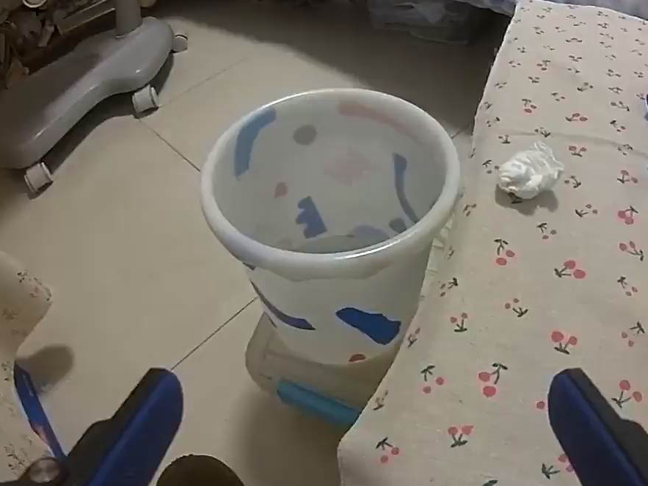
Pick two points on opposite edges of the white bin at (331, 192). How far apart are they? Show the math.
True span ≈ 21.5 cm
Opposite edges: (276, 329), (363, 89)
Span in pixels = √((363 - 276)² + (329 - 89)²) = 255 px
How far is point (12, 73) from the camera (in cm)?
108.5
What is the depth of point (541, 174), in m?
0.27
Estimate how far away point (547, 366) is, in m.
0.20
